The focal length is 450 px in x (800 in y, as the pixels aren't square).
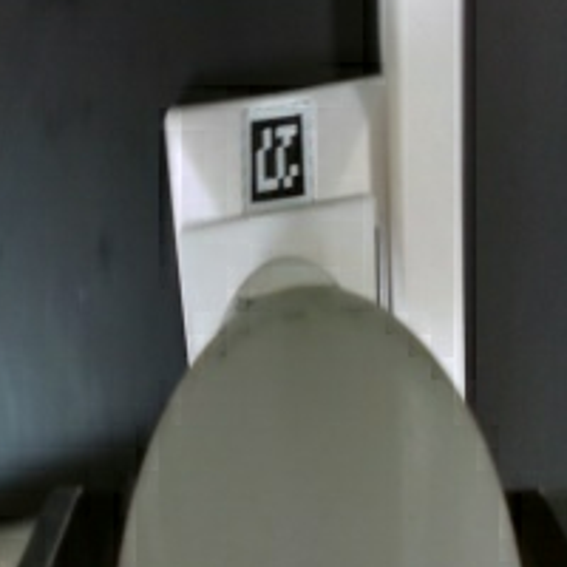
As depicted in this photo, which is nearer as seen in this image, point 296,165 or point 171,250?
point 296,165

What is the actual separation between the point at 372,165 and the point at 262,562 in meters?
0.125

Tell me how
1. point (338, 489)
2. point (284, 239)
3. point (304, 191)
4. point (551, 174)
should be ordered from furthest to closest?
point (551, 174) → point (304, 191) → point (284, 239) → point (338, 489)

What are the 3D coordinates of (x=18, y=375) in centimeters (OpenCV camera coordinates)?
(-11.9, 2.3, 20.1)

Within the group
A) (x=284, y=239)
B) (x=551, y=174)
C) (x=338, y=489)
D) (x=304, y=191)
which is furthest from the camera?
(x=551, y=174)

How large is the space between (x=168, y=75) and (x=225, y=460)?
0.135 m

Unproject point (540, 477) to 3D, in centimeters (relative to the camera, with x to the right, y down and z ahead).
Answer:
(11.9, 5.1, 21.0)

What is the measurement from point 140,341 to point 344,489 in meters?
0.151

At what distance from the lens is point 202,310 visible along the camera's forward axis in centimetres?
13.2

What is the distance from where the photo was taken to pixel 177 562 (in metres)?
0.064

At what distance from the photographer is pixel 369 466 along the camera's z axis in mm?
67

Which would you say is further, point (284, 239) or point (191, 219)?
point (191, 219)

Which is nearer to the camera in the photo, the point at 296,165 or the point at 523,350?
the point at 296,165

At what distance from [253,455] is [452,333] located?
0.119m

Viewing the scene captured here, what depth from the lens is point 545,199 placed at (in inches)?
7.48

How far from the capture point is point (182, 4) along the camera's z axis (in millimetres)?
176

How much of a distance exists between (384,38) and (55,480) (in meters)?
0.183

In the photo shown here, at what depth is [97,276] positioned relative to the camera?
7.63 inches

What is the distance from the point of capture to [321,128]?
6.72 inches

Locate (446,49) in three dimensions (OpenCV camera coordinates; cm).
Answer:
(5.4, -4.3, 14.9)

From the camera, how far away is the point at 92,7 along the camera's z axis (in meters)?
0.177

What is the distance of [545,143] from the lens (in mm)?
186

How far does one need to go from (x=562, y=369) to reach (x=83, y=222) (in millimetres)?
213
